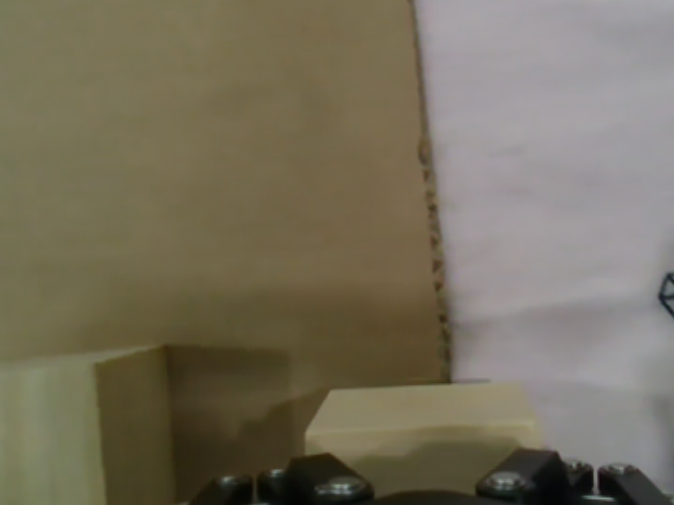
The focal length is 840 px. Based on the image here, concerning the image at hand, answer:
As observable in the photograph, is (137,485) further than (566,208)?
No

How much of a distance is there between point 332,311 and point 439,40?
0.341ft

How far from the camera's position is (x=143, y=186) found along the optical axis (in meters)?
0.307

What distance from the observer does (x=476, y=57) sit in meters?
0.297

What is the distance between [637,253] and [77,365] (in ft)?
0.604

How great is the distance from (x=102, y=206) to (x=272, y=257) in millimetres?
62

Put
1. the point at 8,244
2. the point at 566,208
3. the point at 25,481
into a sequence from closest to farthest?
1. the point at 25,481
2. the point at 566,208
3. the point at 8,244

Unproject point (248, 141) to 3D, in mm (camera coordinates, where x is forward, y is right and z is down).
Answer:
(303, -31, -39)

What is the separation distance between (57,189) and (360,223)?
10.7 centimetres

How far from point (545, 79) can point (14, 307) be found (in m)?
0.203

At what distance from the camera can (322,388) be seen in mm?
298

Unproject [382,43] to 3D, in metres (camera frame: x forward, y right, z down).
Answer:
(0.298, 0.016, -0.074)

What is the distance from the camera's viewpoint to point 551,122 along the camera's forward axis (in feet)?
0.963

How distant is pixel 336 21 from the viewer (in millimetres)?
300

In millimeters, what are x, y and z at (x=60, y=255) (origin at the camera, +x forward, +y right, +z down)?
(310, -95, 1)

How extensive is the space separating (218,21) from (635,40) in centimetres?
14.8

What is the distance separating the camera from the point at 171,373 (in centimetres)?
30.4

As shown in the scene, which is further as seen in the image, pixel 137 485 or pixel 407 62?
pixel 407 62

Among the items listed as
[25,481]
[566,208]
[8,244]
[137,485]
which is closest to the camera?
[25,481]

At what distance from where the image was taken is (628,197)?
290 millimetres

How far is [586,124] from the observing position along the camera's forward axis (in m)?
0.292

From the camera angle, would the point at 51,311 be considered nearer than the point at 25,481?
No

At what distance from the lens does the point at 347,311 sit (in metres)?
0.298
